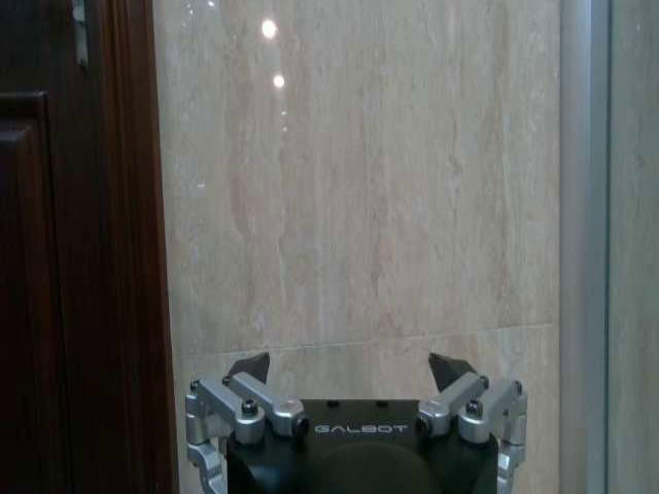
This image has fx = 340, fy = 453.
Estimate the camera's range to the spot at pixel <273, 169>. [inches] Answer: approximately 16.1 in
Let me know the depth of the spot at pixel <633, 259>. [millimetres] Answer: approximately 468 mm
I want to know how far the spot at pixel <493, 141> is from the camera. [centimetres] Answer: approximately 44.1 cm
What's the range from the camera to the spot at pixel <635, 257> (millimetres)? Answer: approximately 470 mm
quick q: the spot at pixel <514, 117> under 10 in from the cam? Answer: no
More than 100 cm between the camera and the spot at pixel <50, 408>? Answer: no
